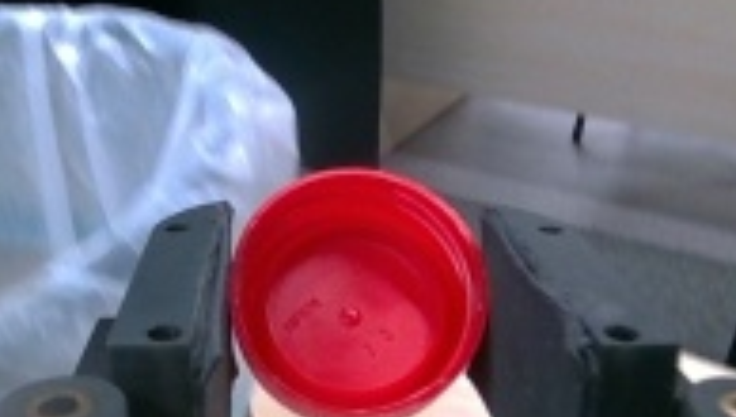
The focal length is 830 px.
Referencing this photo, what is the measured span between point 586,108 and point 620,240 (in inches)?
11.83

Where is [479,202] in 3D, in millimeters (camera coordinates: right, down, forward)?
(267, -13, 2050)

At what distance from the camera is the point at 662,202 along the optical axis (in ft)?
6.526

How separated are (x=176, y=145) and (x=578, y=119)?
2.294 meters

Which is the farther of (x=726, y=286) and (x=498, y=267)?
(x=726, y=286)

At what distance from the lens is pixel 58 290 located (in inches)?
5.21

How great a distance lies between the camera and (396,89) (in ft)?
7.679

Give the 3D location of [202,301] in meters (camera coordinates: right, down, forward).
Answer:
(-0.017, 0.009, 0.082)

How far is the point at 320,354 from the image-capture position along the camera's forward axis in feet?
0.337

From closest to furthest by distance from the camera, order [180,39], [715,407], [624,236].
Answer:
[715,407]
[180,39]
[624,236]

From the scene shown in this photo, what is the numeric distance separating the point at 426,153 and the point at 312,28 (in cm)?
77.1

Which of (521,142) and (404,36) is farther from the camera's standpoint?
(521,142)

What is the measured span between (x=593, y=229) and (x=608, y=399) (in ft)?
6.251

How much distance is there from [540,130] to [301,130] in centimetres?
86.4

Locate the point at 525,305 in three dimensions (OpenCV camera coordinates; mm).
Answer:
(16, 10, 89)

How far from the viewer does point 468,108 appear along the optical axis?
2.521 m

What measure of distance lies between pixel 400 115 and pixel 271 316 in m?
2.284

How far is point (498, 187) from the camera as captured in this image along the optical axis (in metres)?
2.117

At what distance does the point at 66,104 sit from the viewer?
293 millimetres

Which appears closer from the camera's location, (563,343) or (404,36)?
(563,343)

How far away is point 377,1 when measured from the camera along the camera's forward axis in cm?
151.1

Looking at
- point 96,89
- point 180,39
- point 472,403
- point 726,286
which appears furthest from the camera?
point 726,286

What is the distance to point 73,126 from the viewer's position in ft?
0.968
